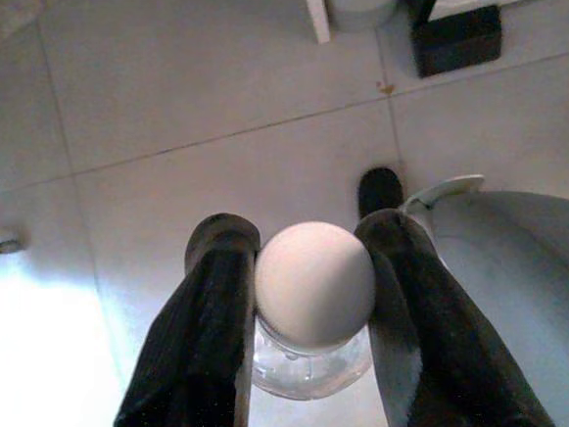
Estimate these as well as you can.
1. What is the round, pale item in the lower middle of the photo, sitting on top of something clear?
A white cap or lid
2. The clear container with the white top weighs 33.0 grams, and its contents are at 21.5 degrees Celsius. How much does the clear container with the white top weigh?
It weighs 33.0 grams.
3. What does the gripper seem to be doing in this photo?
Holding a clear, white-topped container
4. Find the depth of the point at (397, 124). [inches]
23.9
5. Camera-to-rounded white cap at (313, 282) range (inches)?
3.2
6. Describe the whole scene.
The camera looks down past two dark gripper fingers holding a clear container with a rounded white top. Below is a pale tiled floor, with a grey curved object on the right and a dark boxy object near the top right. Bright light falls on the floor at the lower left.
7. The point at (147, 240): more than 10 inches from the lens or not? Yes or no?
yes
